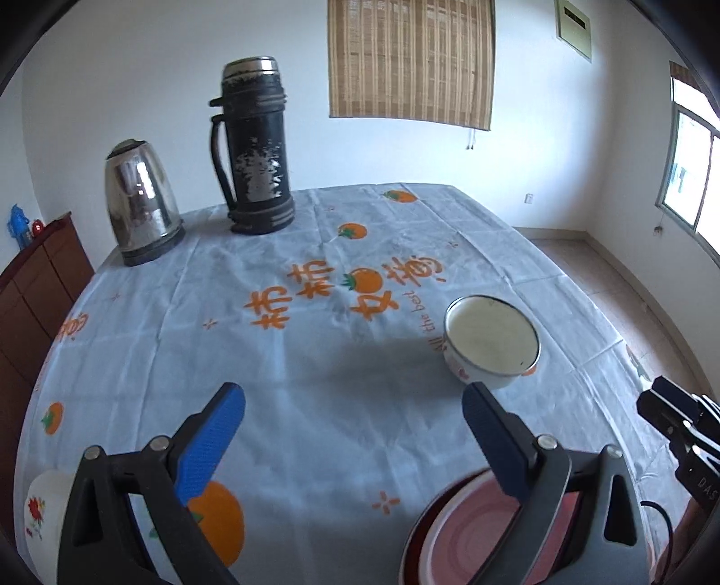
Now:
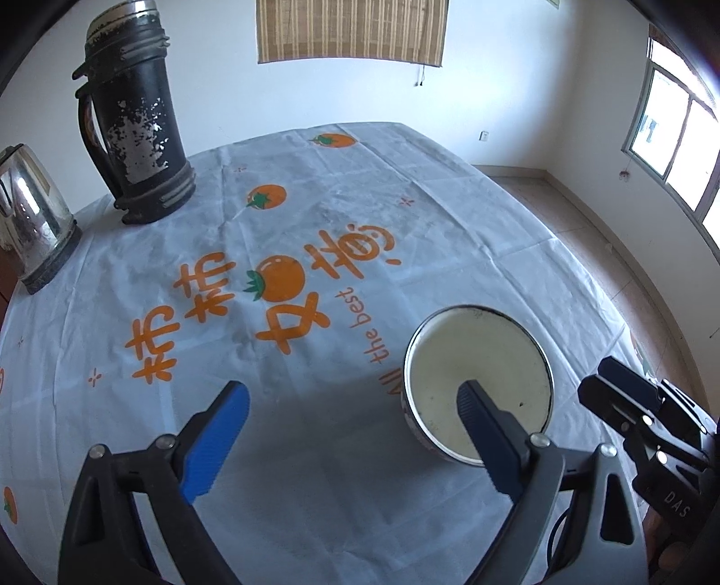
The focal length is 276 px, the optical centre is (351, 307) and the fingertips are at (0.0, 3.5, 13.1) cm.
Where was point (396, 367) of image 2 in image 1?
[439, 336]
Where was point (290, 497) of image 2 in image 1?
[362, 403]
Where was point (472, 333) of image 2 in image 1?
[488, 315]
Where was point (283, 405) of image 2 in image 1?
[366, 347]
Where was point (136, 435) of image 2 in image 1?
[245, 360]
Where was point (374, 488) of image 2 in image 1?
[421, 402]
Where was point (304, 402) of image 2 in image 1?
[379, 347]
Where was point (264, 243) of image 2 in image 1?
[353, 259]
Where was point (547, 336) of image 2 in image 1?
[547, 334]
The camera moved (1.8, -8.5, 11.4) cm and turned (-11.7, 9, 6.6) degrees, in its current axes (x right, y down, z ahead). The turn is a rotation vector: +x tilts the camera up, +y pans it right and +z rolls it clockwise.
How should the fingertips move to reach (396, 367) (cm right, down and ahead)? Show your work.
In image 1: (439, 336)
Lens distortion: small
With the camera's turn undone = (439, 336) rotated by (11.7, -9, -6.6) degrees = (393, 272)
Shift in y = 272 - 367 = -95 px
Pixels from centre = 272 - 307 = -35 px
Depth = (focal length * move down - pixels from centre * move ahead) / shift = (276 * (-8.5) - (-35) * 11.4) / (-95) = (-2346 - (-399)) / (-95) = -1947 / (-95) = 20.5 cm
Right of the camera: about 3.4 cm
Down from the camera: about 4.6 cm
Offset = (right, down, depth) - fingertips = (3.4, 4.6, 20.5) - (0.0, 3.5, 13.1) = (3.4, 1.1, 7.4) cm
Between the fingers? no
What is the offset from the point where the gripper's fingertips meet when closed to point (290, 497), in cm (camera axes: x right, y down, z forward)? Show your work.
In image 1: (362, 403)
Lens distortion: too large to triangulate
Depth: about 14.1 cm
Right of the camera: about -3.9 cm
Down from the camera: about 12.0 cm
Offset = (right, down, depth) - fingertips = (-3.9, 12.0, 14.1) - (0.0, 3.5, 13.1) = (-3.9, 8.5, 1.0) cm
Between the fingers? no
